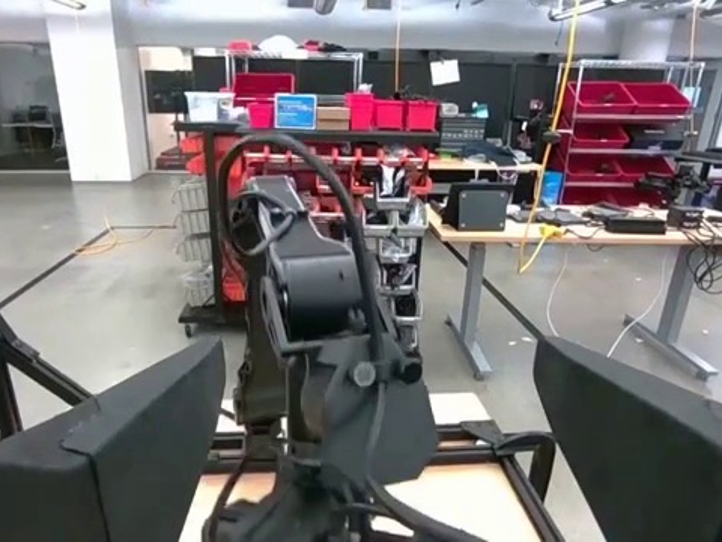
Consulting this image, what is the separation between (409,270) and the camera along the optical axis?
8.760ft

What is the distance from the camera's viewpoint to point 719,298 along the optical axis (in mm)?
4178

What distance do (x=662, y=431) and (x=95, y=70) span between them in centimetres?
671.0

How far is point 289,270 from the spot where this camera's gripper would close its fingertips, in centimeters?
21.8

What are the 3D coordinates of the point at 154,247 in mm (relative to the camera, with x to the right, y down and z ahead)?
(-2058, -231, 4662)

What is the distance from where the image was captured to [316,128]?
7.944ft

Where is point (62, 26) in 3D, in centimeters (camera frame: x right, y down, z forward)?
(-343.2, -281.1, 529.8)

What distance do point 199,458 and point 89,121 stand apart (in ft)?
22.038

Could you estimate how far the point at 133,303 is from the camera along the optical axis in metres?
3.497

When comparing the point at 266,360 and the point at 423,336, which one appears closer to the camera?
the point at 266,360

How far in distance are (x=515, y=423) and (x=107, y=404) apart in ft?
8.762

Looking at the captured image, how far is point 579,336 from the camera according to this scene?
345.4 centimetres

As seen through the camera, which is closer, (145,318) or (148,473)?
(148,473)

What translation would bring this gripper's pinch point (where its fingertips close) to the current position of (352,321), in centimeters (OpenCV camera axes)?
(-0.9, 1.4, 21.3)

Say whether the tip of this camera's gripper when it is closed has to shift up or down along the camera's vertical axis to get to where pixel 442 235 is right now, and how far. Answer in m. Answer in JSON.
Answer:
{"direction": "up", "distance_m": 0.205}

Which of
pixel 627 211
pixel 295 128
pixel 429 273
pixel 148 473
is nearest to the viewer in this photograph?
pixel 148 473

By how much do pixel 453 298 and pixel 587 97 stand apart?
12.589 ft

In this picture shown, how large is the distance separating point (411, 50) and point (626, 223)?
3.888m

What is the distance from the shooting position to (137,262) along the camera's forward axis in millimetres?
4251

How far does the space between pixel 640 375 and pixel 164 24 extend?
6300 mm

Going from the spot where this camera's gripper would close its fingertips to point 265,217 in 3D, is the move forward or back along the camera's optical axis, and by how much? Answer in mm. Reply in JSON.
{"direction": "forward", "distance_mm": 303}

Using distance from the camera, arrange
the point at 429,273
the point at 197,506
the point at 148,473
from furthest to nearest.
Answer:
the point at 429,273 > the point at 197,506 > the point at 148,473

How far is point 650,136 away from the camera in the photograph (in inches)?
244.17

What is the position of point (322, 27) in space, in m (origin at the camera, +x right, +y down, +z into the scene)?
(-0.444, -2.748, 5.460)

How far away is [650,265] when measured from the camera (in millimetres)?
4966

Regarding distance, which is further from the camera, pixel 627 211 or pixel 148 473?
pixel 627 211

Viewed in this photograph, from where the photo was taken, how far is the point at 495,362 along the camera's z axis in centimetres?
308.8
